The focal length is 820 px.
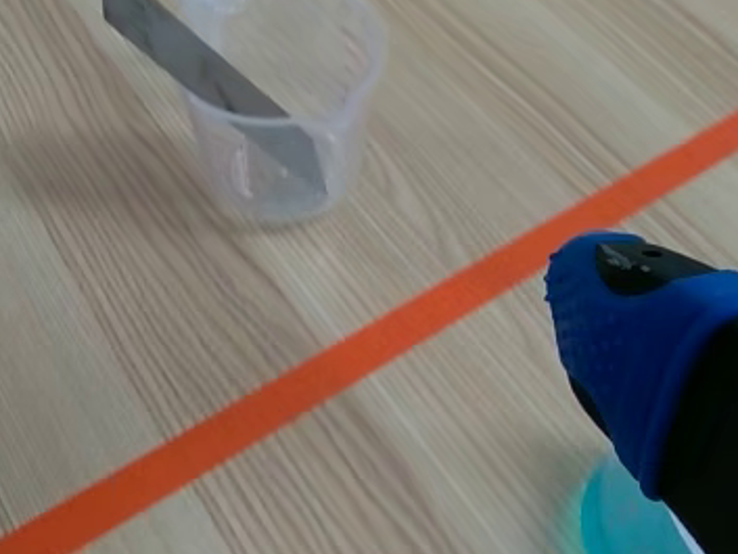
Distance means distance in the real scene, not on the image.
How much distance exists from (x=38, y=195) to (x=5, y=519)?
6.17 inches

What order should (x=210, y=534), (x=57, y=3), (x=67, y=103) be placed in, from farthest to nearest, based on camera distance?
1. (x=57, y=3)
2. (x=67, y=103)
3. (x=210, y=534)

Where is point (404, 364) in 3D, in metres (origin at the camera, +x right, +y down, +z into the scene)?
(0.015, 0.038, 0.364)

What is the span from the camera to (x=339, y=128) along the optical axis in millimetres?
325

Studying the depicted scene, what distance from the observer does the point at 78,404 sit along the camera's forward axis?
1.099 feet

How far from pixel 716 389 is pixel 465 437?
0.267 meters

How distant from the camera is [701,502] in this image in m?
0.092

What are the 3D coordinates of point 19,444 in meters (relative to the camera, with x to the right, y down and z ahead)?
(-0.142, 0.068, 0.323)

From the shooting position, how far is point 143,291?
36.6cm

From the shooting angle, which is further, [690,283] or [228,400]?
[228,400]

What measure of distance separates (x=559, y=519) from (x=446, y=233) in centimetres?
14.1

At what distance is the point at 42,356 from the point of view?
344 millimetres

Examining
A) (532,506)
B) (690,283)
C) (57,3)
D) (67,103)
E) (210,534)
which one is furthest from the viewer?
(57,3)

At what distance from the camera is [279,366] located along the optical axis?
35.6cm

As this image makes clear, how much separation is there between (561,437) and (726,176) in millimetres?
184

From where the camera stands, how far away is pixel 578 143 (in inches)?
17.52

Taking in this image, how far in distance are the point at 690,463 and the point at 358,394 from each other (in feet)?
0.870

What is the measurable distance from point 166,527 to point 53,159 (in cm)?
19.4

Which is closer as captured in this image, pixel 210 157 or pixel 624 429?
pixel 624 429

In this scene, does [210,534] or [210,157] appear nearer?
[210,534]

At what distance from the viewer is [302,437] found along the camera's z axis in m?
0.341

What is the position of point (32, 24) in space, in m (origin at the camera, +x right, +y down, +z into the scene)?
(-0.192, -0.145, 0.446)

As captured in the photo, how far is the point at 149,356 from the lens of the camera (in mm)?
351
